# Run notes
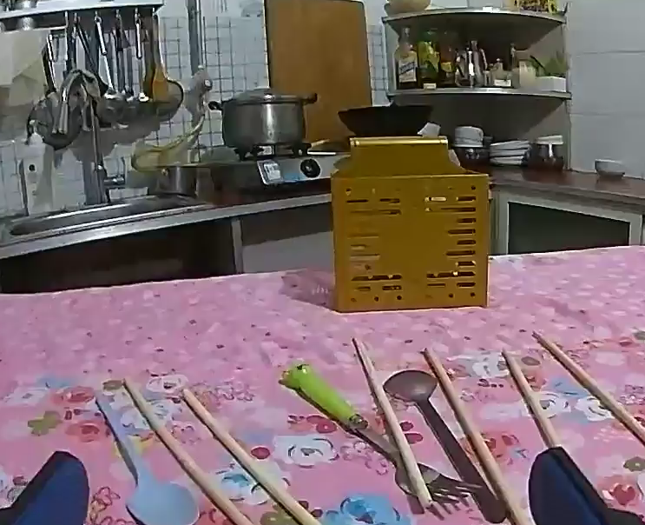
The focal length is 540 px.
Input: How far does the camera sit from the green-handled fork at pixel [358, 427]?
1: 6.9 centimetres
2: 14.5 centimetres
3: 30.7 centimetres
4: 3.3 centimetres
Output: 3
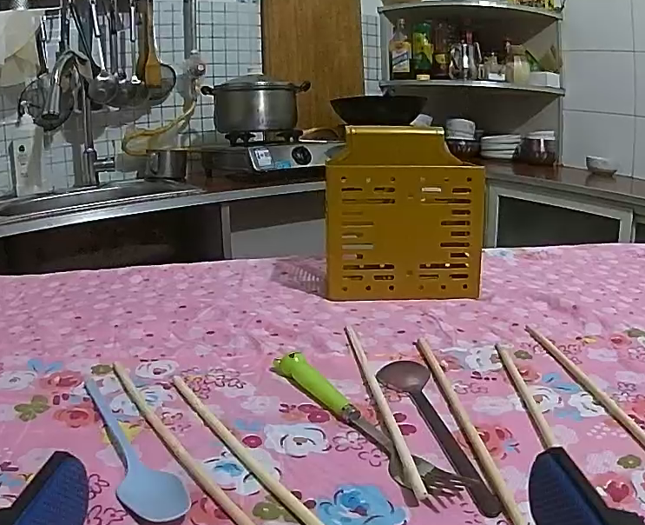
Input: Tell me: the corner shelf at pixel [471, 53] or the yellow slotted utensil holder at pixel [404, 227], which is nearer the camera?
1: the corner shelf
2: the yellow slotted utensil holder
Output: 2
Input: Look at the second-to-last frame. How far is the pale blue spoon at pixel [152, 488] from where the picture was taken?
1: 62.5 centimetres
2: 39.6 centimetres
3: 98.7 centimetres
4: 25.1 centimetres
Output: 4
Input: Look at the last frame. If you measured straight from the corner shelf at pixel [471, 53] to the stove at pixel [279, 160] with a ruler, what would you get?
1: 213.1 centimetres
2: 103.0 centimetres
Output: 2
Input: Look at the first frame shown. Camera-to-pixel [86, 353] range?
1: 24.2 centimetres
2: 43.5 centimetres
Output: 2
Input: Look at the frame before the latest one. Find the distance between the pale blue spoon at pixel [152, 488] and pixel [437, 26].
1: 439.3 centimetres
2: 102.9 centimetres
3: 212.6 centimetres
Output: 3
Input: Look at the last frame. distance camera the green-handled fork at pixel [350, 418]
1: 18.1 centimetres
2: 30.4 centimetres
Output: 2
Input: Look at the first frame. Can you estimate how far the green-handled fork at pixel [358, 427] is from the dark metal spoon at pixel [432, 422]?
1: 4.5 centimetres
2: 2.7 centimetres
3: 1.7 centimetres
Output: 1
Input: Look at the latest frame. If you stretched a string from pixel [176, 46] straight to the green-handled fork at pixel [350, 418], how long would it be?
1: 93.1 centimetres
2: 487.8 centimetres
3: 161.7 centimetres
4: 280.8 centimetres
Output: 3
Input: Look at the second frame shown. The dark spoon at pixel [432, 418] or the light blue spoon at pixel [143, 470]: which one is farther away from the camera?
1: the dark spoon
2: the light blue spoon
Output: 1
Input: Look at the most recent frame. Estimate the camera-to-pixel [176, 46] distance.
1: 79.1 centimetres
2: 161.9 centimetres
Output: 2
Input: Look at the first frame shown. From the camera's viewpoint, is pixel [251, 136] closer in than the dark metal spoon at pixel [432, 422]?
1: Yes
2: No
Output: 2
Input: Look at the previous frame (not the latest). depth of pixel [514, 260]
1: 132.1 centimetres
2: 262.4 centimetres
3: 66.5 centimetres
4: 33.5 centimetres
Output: 3
